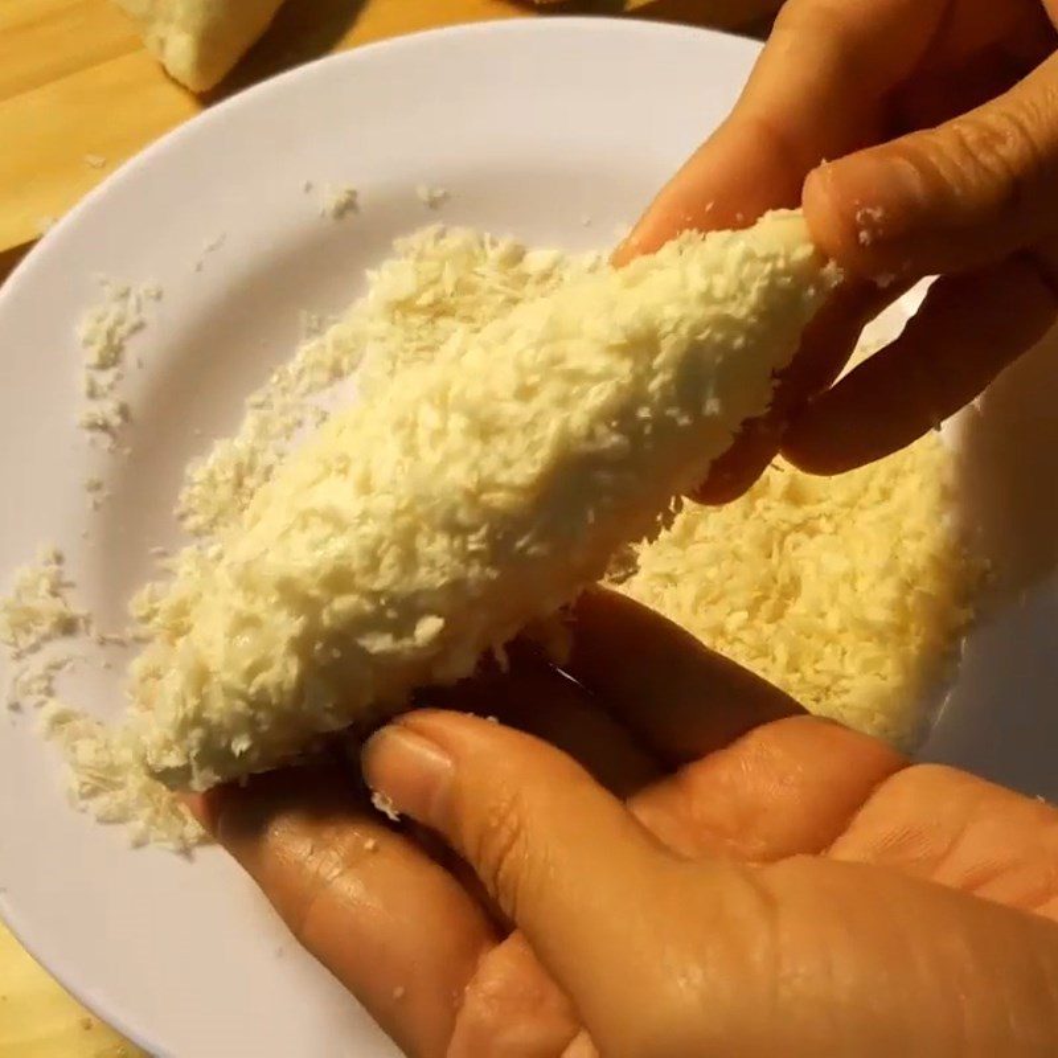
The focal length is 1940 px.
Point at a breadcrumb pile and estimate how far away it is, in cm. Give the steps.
Pixel: (828, 585)
Opposite edges: (635, 564), (971, 603)
Size in pixels = √((971 - 635)² + (603 - 564)²) = 338 px
Real size ≈ 6.3 cm
Depth = focal length × real size / size in pixels = 1940 × 6.3 / 338 = 36.2 cm
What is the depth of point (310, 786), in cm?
30.9
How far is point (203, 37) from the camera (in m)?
0.41
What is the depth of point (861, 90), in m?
0.35
